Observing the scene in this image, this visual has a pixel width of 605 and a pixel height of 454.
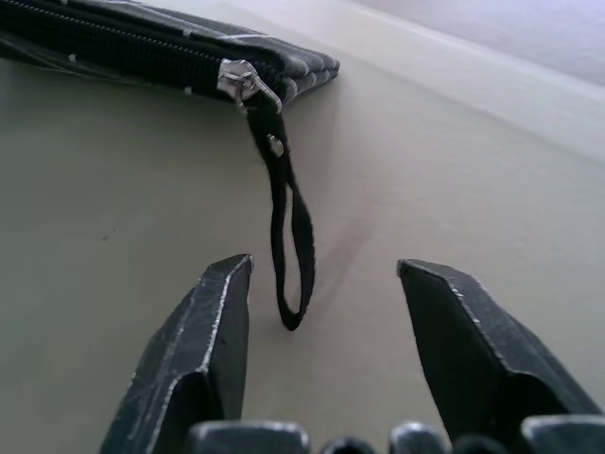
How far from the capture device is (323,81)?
0.184 m

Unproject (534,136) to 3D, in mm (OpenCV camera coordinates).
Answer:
(108, -41, 169)

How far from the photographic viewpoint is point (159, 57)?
11.0 cm

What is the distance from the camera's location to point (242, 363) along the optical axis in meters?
0.074

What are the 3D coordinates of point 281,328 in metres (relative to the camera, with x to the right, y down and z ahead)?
(-0.005, 0.032, 0.117)

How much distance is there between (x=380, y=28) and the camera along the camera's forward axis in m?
0.223

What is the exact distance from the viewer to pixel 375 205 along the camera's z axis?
0.145 metres

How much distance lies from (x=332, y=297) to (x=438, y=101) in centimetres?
12.0

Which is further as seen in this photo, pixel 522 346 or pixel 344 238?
pixel 344 238

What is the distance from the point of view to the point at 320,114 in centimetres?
18.0

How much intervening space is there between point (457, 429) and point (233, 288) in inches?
1.95

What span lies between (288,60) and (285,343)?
0.081 m

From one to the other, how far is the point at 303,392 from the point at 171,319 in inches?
2.01

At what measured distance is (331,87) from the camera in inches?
7.58

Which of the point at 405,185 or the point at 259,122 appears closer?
the point at 259,122

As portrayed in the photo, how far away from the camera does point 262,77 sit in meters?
0.093

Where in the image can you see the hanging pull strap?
[288, 246]

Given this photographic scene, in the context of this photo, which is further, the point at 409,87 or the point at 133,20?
the point at 409,87
